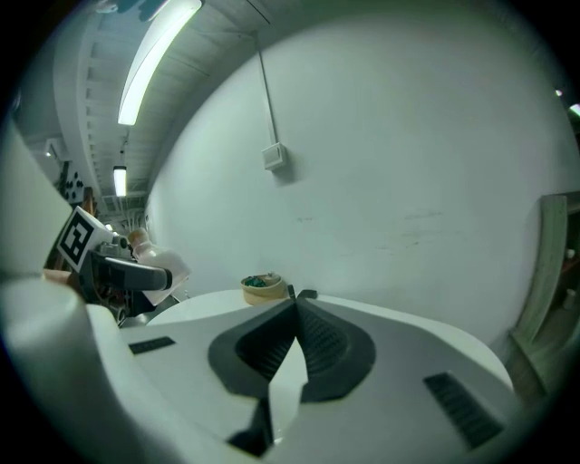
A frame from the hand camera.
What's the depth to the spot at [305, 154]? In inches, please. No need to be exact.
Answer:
~19 inches.
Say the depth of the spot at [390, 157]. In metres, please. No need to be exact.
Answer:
~0.35 metres.
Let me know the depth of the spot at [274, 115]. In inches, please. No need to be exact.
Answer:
~20 inches.
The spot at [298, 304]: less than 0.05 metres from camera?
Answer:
No.
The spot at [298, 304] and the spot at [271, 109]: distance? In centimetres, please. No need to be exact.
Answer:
~74 centimetres.
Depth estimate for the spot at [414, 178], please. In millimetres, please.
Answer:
~323 millimetres.
